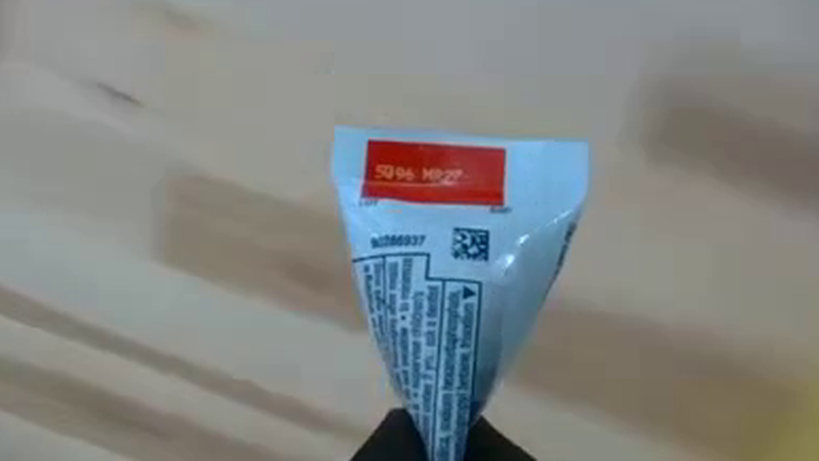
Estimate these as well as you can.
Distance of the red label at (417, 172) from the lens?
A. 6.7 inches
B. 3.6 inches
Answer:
B.
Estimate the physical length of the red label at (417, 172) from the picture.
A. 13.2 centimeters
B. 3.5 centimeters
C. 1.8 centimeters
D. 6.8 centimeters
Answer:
C.
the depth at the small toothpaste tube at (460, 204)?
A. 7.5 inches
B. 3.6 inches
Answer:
B.
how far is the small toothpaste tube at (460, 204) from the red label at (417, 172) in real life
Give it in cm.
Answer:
0.7 centimeters.
